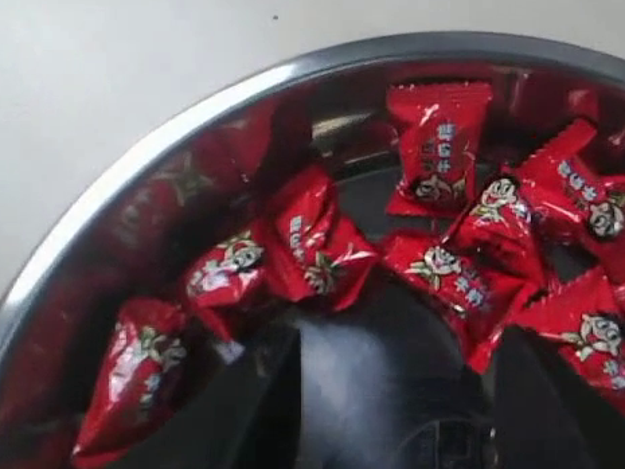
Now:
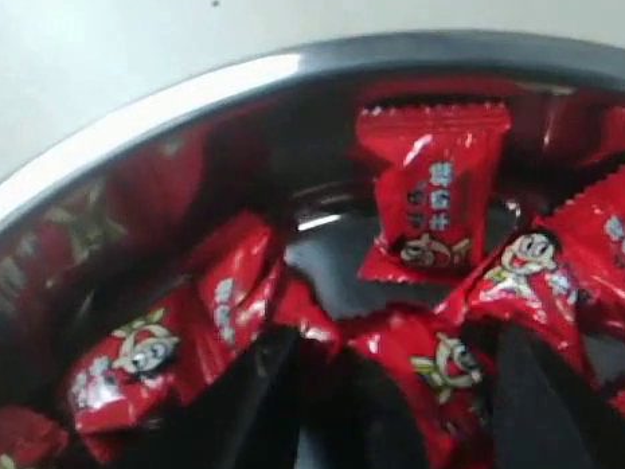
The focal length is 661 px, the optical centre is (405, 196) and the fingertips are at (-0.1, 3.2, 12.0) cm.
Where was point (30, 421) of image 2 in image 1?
[158, 307]
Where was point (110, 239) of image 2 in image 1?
[202, 189]
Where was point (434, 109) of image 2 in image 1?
[441, 86]
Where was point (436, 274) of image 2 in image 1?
[441, 207]
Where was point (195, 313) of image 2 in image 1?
[273, 237]
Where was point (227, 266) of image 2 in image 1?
[298, 206]
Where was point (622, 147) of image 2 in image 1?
[568, 113]
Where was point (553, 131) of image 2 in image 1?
[519, 102]
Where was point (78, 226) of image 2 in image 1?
[179, 181]
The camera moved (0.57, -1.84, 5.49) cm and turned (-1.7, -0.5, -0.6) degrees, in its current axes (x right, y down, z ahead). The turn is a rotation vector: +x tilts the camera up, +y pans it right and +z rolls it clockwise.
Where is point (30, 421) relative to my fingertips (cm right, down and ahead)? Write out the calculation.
Match in image 1: (158, 307)
Lens distortion: small
With the camera's turn undone = (158, 307) rotated by (1.7, 0.5, 0.6) degrees = (165, 284)
Disparity in y = 284 - 421 = -137 px
Pixels from centre = 284 - 196 = 88 px
Depth = (focal length * move down - pixels from centre * move ahead) / disparity = (661 * (-1.84) - 88 * 5.49) / (-137) = (-1216.24 - 483.12) / (-137) = -1699.36 / (-137) = 12.4 cm
Right of the camera = (x - centre x) * depth / focal length = (30 - 405) * 12.4 / 661 = -7.0 cm
Down from the camera = (y - centre y) * depth / focal length = (421 - 196) * 12.4 / 661 = 4.2 cm
Offset = (right, down, depth) - fingertips = (-7.0, 4.2, 12.4) - (-0.1, 3.2, 12.0) = (-6.9, 1.0, 0.4) cm
If I closed now, would that point be between the fingertips? no
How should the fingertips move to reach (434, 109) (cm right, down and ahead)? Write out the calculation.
Match in image 1: (441, 86)
Lens distortion: small
With the camera's turn undone = (441, 86) rotated by (1.7, 0.5, 0.6) degrees = (448, 66)
Disparity in y = 66 - 109 = -43 px
Pixels from centre = 66 - 196 = -130 px
Depth = (focal length * move down - pixels from centre * move ahead) / disparity = (661 * (-1.84) - (-130) * 5.49) / (-43) = (-1216.24 - (-713.7)) / (-43) = -502.54 / (-43) = 11.7 cm
Right of the camera = (x - centre x) * depth / focal length = (434 - 405) * 11.7 / 661 = 0.5 cm
Down from the camera = (y - centre y) * depth / focal length = (109 - 196) * 11.7 / 661 = -1.5 cm
Offset = (right, down, depth) - fingertips = (0.5, -1.5, 11.7) - (-0.1, 3.2, 12.0) = (0.6, -4.7, -0.3) cm
If I closed now, would that point be between the fingertips? no
